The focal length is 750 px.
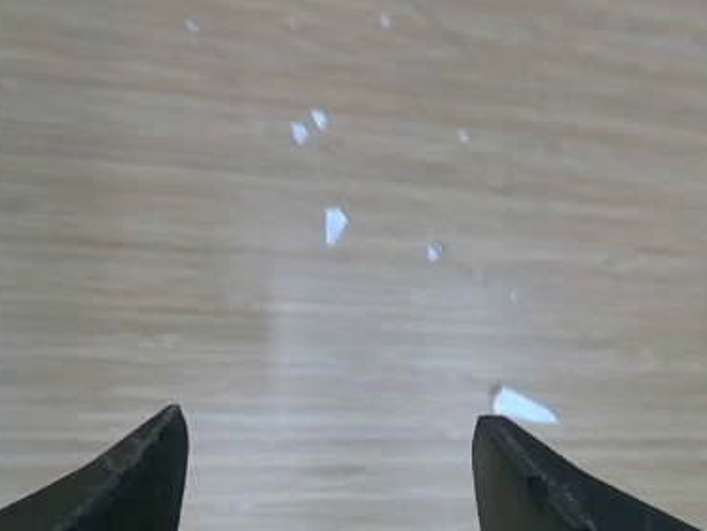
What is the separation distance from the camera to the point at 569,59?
0.351m

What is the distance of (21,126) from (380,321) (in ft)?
0.541

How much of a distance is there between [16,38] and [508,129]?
20.8 centimetres

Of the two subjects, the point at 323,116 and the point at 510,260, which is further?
the point at 510,260

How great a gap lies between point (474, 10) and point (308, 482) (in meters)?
0.221

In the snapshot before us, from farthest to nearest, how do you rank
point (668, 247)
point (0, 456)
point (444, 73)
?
point (668, 247), point (444, 73), point (0, 456)

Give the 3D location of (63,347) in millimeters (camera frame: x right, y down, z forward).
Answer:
(-117, 33, 297)

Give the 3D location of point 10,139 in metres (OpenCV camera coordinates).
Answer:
(-0.132, -0.048, 0.291)

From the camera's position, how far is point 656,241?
0.365 m

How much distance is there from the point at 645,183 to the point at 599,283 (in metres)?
0.053

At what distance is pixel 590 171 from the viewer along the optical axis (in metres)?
0.355

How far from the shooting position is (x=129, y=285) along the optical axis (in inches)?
11.93

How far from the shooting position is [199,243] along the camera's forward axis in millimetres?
310

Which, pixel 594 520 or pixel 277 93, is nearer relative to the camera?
pixel 594 520

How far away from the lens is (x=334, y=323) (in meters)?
0.325

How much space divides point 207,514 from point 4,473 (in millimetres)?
84

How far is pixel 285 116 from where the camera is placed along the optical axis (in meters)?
0.318

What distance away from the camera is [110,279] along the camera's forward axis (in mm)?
301

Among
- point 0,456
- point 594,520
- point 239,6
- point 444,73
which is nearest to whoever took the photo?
point 594,520

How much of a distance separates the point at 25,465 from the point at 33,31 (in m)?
0.170

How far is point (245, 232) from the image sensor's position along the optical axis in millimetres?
315

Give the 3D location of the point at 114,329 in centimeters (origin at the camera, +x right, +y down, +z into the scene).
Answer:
(-9.7, 2.6, 30.2)

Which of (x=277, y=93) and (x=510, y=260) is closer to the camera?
(x=277, y=93)
